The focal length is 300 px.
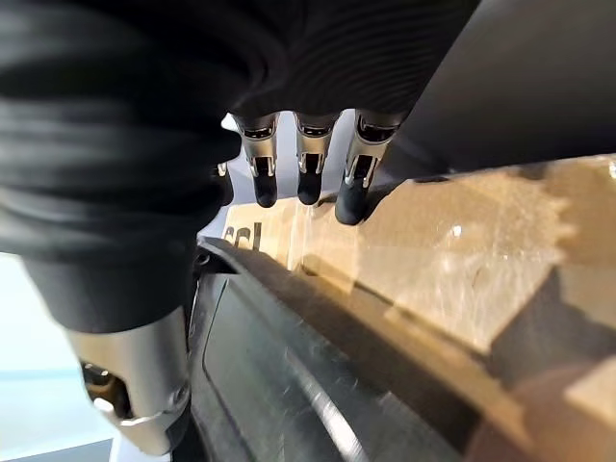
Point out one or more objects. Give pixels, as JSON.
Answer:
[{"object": "cardboard", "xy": [461, 250]}]

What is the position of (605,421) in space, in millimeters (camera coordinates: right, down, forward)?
(70, 39, 66)

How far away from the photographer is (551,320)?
0.248ft

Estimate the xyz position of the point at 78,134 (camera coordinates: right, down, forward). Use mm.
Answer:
(-29, -15, 41)

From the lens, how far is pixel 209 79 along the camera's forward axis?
0.047 metres

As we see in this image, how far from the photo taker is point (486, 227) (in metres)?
0.089

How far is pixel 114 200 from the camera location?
4.6cm

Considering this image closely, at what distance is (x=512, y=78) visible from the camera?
0.361ft

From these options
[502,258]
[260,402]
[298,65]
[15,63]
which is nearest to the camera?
[15,63]

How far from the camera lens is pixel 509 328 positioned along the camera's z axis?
83 millimetres

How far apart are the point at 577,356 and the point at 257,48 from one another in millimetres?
95

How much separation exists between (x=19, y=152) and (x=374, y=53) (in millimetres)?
64

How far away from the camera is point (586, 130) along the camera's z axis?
10.3 centimetres

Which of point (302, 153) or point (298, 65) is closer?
point (298, 65)

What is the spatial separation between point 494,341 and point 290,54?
89 millimetres

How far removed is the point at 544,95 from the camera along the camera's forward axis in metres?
0.106

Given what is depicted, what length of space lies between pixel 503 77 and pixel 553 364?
100mm
